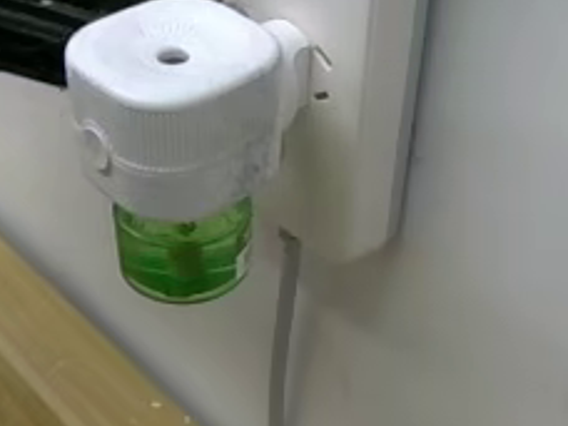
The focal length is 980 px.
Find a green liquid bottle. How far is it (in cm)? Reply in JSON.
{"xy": [173, 262], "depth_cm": 30.3}
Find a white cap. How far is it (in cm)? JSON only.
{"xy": [188, 88], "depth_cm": 26.0}
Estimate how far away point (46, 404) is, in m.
0.520
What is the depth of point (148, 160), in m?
0.270
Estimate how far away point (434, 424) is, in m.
0.371
